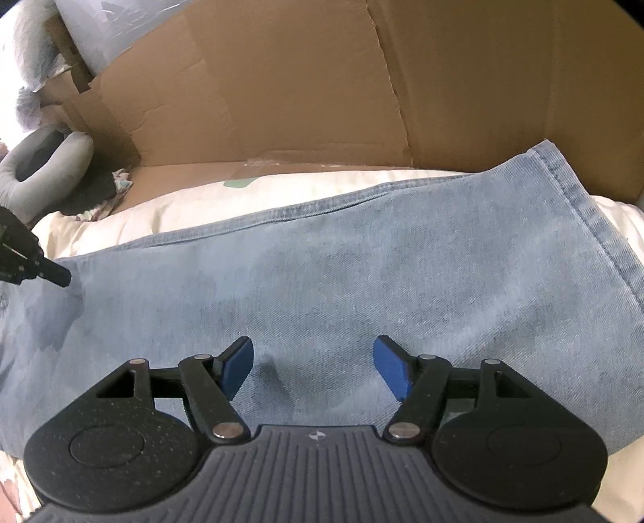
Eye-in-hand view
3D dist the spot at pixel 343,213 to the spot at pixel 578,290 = 6.3 inches
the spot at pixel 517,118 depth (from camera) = 6.1 inches
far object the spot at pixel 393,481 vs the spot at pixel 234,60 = the spot at pixel 234,60
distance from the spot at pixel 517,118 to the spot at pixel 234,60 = 9.7 inches
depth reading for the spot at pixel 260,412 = 5.5 inches
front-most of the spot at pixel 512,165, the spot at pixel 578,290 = the spot at pixel 578,290
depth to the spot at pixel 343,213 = 8.0 inches
